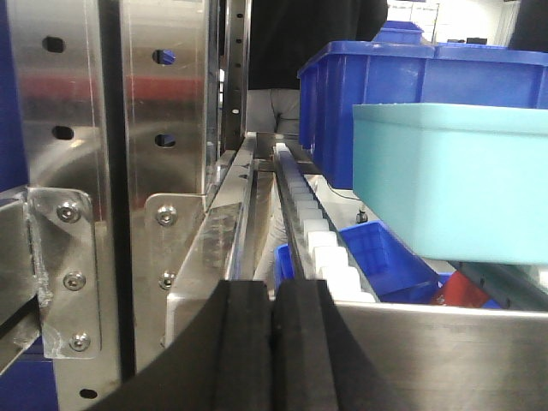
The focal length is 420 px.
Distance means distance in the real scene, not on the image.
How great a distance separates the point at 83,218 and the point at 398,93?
36.5 cm

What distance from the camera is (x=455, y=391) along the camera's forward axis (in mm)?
186

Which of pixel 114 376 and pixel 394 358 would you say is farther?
pixel 114 376

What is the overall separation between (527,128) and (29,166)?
310mm

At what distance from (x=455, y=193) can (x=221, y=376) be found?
253 millimetres

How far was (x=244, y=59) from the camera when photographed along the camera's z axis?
35.30 inches

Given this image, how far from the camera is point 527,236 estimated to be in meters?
0.293

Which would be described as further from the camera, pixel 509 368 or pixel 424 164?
pixel 424 164

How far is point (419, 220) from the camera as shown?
0.299 meters

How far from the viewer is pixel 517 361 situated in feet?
0.612

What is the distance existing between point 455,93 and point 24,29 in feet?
1.430

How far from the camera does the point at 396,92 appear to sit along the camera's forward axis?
48.2cm

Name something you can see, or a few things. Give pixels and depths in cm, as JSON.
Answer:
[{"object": "dark blue ribbed bins", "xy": [377, 95], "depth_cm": 47.7}]

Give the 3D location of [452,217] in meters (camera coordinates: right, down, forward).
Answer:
(0.129, 0.021, 0.291)

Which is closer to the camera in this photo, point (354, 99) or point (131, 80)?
point (131, 80)

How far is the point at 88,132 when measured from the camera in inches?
9.96

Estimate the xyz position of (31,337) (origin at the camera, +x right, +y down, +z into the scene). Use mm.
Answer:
(-163, 106, 299)

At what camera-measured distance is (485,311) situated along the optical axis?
181 mm
